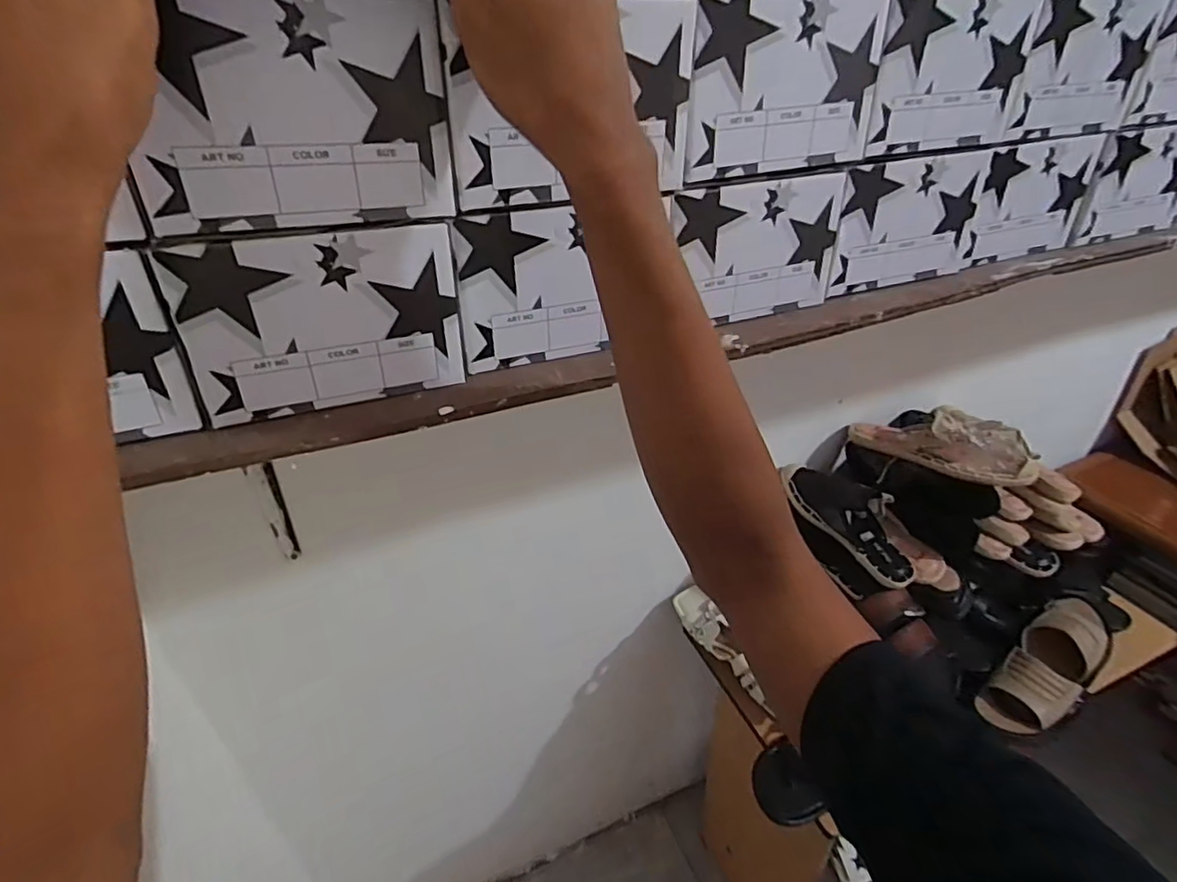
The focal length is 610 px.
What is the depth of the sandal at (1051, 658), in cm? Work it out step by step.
Edge pixels: (1093, 605), (1000, 730)
Physical size ≈ 24.0 cm
Size in pixels = √((1093 − 1000)² + (730 − 605)²) = 156 px
Distance from the camera = focal length × physical size ÷ size in pixels = 610 × 24.0 ÷ 156 = 93.8 cm
